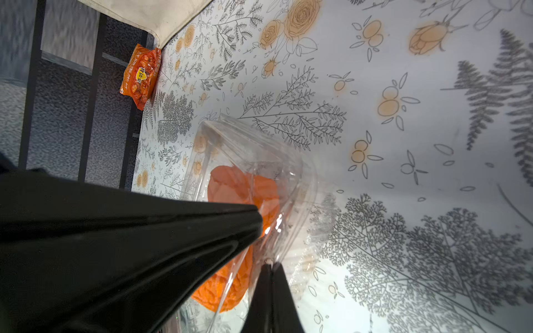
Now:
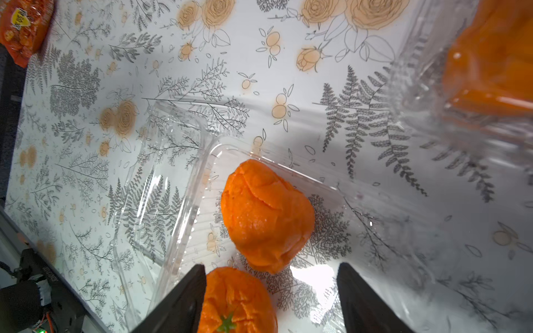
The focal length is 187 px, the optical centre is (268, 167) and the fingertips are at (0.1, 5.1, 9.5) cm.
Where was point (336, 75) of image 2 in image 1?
[479, 47]
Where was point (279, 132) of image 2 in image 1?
[392, 132]
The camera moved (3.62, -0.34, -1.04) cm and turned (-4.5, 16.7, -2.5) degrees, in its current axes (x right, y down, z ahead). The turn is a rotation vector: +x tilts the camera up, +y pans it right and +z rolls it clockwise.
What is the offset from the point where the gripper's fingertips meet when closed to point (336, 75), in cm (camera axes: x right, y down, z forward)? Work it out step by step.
Same point in image 1: (479, 47)
Lens distortion: small
With the camera's turn undone = (479, 47) rotated by (4.5, -16.7, 2.5) degrees = (394, 63)
Disparity in x = 394 - 336 = 58 px
Pixels from centre = 394 - 268 = 126 px
Depth = (focal length · move right - pixels from centre · move ahead) / disparity = (187 · 3.62 - 126 · (-1.04)) / 58 = (676.94 - (-131.04)) / 58 = 807.98 / 58 = 13.9 cm
Right of the camera ≈ 5.1 cm
Down from the camera ≈ -6.4 cm
Offset = (right, down, depth) - fingertips = (5.1, -6.4, 13.9) - (0.1, 5.1, 9.5) = (5.0, -11.5, 4.4) cm
Is that point where the fingertips would close? no
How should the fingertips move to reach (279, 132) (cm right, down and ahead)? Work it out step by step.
Same point in image 1: (392, 132)
Lens distortion: small
With the camera's turn undone = (392, 132) rotated by (4.5, -16.7, 2.5) degrees = (327, 126)
Disparity in x = 327 - 279 = 48 px
Pixels from centre = 327 - 268 = 59 px
Depth = (focal length · move right - pixels from centre · move ahead) / disparity = (187 · 3.62 - 59 · (-1.04)) / 48 = (676.94 - (-61.36)) / 48 = 738.3 / 48 = 15.4 cm
Right of the camera ≈ 0.9 cm
Down from the camera ≈ -2.7 cm
Offset = (right, down, depth) - fingertips = (0.9, -2.7, 15.4) - (0.1, 5.1, 9.5) = (0.8, -7.8, 5.9) cm
Is that point where the fingertips would close? no
